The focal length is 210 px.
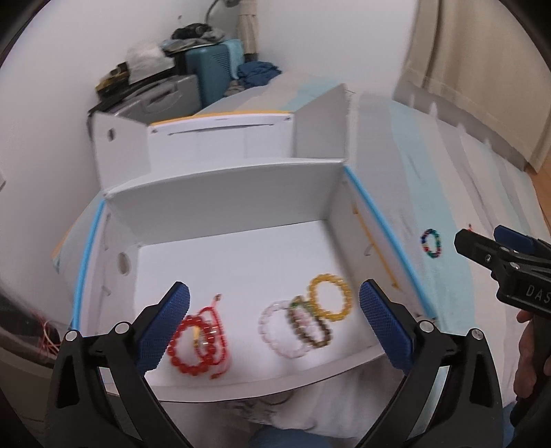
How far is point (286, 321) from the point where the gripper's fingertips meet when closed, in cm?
14.8

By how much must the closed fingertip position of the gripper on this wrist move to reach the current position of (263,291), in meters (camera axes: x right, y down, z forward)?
(-0.014, 0.053, 0.146)

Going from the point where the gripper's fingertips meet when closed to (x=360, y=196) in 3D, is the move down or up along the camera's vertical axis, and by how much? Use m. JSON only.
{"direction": "up", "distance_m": 0.071}

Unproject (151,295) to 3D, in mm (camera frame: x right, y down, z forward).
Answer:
(-176, 100, 256)

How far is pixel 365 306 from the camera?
0.101 m

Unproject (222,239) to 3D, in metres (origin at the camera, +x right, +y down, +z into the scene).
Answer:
(-0.081, 0.021, 0.324)

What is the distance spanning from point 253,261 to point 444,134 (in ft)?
3.615

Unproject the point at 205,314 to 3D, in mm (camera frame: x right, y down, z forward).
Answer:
(-89, 115, 248)

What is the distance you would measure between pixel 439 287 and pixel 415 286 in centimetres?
20.2

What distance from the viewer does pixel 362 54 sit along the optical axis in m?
0.777

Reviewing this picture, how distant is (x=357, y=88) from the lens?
2.979 feet

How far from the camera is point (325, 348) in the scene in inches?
9.00

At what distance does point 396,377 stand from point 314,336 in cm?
14.2

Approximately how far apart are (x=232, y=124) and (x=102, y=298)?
41.5 centimetres

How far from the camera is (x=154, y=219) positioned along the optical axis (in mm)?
269

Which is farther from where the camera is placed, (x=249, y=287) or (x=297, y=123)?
(x=297, y=123)

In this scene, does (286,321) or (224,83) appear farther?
(224,83)

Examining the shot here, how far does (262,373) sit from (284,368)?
2.6 cm

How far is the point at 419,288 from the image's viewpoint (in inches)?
6.39

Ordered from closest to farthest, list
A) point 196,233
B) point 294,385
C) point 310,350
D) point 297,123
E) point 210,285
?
point 294,385
point 310,350
point 210,285
point 196,233
point 297,123

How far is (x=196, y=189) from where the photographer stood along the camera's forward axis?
25.4cm

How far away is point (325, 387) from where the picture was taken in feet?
0.655

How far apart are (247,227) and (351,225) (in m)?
0.157

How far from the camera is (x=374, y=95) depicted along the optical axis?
2.890ft

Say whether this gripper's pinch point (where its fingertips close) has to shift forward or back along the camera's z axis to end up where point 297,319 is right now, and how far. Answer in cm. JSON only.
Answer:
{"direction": "forward", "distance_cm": 12.0}

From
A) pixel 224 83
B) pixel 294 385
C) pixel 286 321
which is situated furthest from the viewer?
pixel 224 83

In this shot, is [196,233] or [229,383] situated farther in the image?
[196,233]
